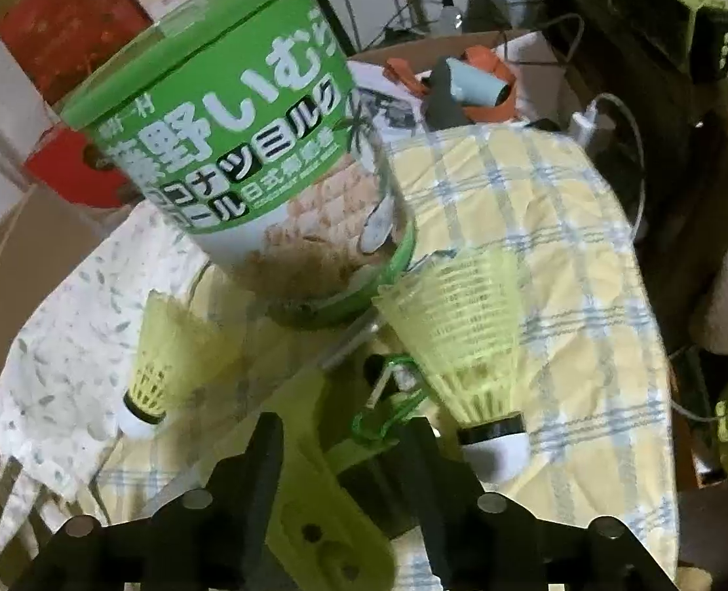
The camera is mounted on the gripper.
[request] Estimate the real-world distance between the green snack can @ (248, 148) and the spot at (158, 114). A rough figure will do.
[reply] approx. 1 inch
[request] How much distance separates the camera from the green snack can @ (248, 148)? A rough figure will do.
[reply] approx. 4 inches
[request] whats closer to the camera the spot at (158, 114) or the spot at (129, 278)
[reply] the spot at (158, 114)
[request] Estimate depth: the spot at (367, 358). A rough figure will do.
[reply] approx. 7 inches
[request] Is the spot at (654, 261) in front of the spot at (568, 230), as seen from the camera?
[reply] no
